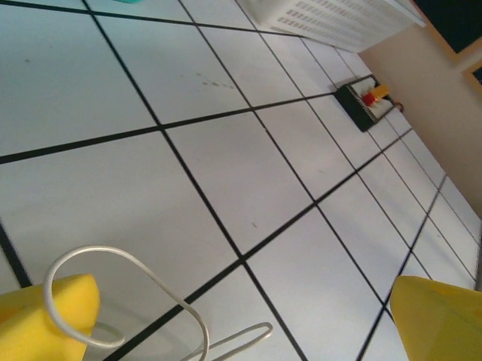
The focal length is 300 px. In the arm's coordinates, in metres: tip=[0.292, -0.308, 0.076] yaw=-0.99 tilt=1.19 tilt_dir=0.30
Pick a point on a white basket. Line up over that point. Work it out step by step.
White basket: at (352, 25)
Spot straight below the gripper: (160, 325)
Error right in the picture ≈ 0.190 m
Error up in the picture ≈ 0.401 m
Picture right, in the arm's axes = (cos(yaw), sin(yaw)) = (cos(-0.99), sin(-0.99)) = (0.549, -0.836)
Picture up, in the arm's axes = (-sin(yaw), cos(yaw)) = (0.836, 0.549)
Move = error right × picture right + error up × picture up = 0.190 × (0.549, -0.836) + 0.401 × (0.836, 0.549) = (0.440, 0.061) m
New position = tip + move = (0.292, -0.308) + (0.440, 0.061) = (0.732, -0.247) m
Distance to move = √(0.440² + 0.061²) = 0.444 m
Lined up before the move (within 0.02 m)? 0.444 ≥ 0.02, so no
